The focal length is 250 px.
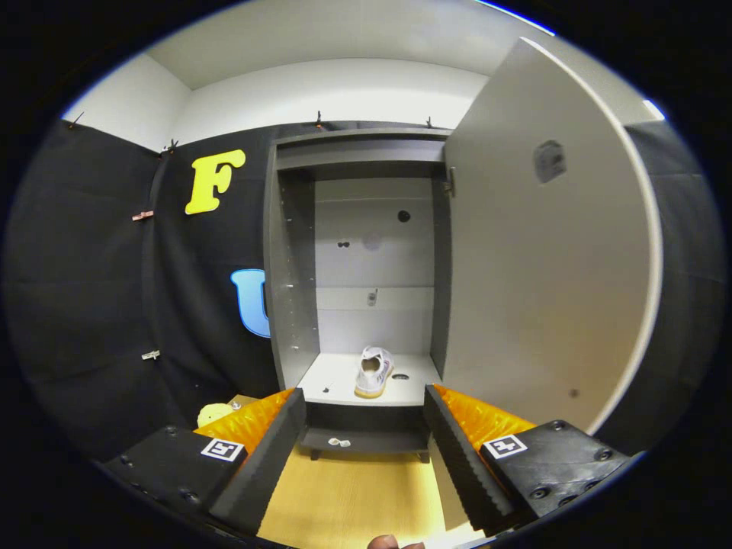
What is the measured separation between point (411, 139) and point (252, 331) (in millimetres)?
854

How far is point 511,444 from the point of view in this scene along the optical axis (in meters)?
0.059

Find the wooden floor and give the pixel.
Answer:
(345, 496)

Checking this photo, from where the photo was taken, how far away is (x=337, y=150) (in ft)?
1.414

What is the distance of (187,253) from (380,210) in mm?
763

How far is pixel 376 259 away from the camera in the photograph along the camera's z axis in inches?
28.68

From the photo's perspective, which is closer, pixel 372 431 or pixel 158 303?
pixel 372 431

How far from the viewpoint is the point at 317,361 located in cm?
66.1

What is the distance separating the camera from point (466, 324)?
37.8cm

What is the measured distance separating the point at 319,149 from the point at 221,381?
1031 millimetres

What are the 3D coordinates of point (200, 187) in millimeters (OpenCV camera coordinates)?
(-672, -418, 802)

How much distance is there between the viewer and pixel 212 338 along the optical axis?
0.809 meters

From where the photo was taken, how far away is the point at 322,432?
539 mm

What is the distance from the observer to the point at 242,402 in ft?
2.669

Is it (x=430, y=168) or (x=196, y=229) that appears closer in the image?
(x=430, y=168)

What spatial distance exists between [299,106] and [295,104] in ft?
0.108

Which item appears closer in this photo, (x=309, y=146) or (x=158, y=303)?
(x=309, y=146)

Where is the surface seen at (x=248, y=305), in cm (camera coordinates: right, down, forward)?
(-42.7, 12.5, 82.9)
